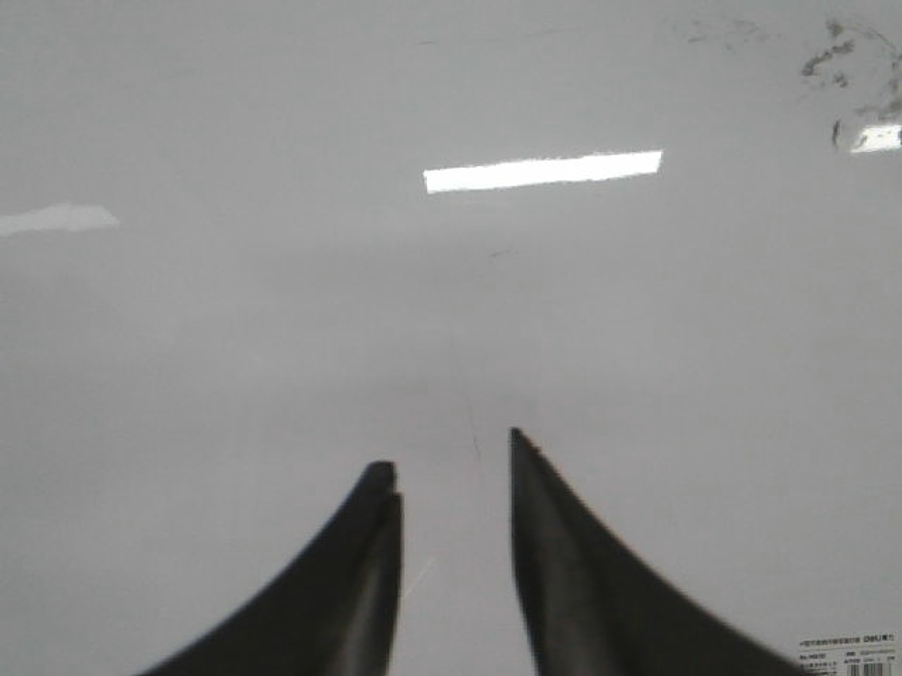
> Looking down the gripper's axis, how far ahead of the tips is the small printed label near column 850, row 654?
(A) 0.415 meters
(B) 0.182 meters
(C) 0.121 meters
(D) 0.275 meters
B
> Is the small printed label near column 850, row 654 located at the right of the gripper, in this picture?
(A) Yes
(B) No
A
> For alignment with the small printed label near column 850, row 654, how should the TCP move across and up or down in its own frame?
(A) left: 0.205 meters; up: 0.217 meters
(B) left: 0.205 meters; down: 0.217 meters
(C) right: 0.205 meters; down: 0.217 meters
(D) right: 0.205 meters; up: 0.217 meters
C
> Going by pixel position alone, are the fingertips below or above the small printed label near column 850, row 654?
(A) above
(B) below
A
